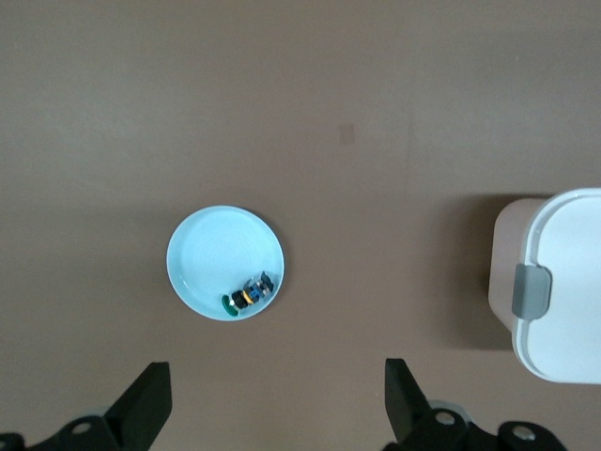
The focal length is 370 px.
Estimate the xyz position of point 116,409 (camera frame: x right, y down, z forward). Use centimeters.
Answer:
(-6.0, 5.7, 11.5)

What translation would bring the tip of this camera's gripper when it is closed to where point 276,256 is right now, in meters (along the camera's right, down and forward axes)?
(-0.032, -0.021, 0.407)

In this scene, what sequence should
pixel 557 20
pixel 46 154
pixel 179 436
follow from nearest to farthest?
1. pixel 557 20
2. pixel 46 154
3. pixel 179 436

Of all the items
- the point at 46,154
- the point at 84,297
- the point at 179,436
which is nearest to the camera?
the point at 46,154

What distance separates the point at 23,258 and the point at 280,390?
1.589 ft

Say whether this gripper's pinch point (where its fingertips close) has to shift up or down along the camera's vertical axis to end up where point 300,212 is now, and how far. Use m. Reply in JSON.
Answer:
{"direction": "up", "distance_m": 0.088}

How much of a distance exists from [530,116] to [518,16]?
5.47 inches

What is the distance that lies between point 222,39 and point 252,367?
52.1cm

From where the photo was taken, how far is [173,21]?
525mm

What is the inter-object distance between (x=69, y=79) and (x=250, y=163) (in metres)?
0.301

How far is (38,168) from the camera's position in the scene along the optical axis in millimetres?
572

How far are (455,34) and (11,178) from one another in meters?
0.713

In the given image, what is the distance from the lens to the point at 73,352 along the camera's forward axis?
62.7cm

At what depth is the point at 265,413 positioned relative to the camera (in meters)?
0.634

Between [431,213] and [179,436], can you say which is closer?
[431,213]

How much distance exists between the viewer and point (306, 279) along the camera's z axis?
0.587 metres

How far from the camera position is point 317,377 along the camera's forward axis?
2.025 feet

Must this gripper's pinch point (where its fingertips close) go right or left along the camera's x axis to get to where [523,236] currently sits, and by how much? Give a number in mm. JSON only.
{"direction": "right", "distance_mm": 267}

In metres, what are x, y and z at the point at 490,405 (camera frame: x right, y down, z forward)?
(0.319, 0.299, 0.614)

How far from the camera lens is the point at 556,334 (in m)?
0.423

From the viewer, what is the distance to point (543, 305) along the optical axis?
0.417 metres

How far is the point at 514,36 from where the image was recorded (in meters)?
0.510

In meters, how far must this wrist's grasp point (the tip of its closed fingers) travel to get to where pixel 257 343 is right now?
0.469

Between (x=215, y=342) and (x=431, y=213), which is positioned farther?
(x=215, y=342)

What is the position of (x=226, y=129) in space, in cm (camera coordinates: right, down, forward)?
(-11.6, -15.2, 54.9)

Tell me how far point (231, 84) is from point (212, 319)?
0.375 meters

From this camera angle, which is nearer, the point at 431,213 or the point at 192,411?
the point at 431,213
